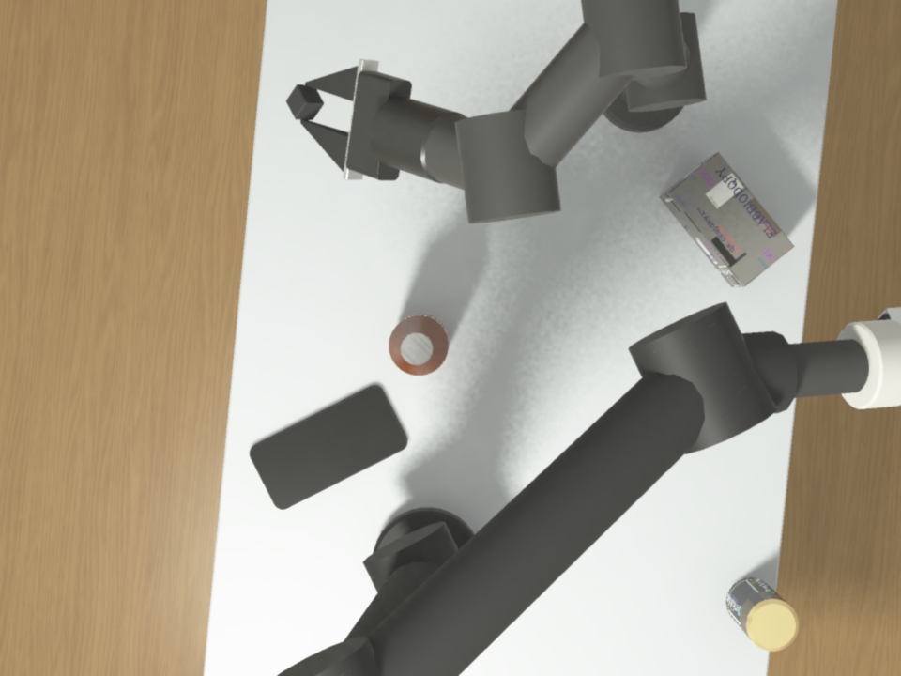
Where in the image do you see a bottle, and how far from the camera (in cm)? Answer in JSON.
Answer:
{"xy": [419, 345], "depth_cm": 158.3}

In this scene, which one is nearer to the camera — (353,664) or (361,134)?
(353,664)

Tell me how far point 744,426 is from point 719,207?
1.376 ft

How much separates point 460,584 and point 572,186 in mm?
657

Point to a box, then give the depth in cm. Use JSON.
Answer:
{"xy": [726, 222], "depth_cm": 172.8}

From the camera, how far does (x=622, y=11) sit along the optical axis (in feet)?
4.21

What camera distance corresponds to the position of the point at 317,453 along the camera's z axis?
1809 millimetres

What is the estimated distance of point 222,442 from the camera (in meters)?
2.51

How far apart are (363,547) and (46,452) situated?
862mm

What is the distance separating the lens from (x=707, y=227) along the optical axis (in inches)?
68.03

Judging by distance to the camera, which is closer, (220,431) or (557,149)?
(557,149)

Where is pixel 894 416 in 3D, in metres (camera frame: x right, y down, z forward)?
(0.665, 0.117, 2.510)

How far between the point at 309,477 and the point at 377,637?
573 mm

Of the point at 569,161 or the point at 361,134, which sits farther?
the point at 569,161

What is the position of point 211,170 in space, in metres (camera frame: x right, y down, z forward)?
(-0.356, -0.250, 2.500)

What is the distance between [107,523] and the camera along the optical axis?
251.6cm

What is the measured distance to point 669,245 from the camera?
1.81 metres

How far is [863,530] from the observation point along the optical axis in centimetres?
251.5

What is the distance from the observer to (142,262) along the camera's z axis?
8.216ft
